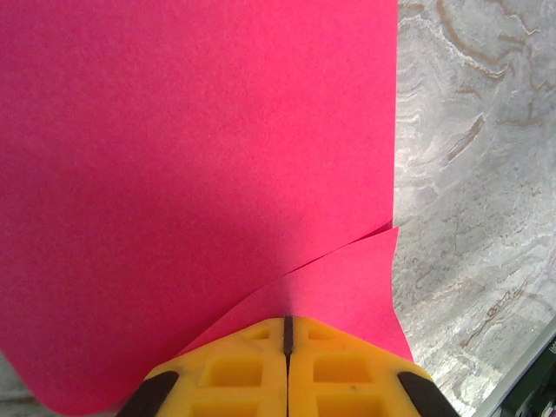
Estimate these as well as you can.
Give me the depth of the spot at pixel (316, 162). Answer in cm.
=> 8.4 centimeters.
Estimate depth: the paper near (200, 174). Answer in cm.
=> 6.7 centimeters.
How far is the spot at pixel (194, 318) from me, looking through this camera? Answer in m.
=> 0.076 meters.
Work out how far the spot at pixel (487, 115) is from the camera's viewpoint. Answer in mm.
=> 129 millimeters.
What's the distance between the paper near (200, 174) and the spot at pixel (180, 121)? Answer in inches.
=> 0.4 inches.
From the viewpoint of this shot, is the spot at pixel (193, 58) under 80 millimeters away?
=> Yes.
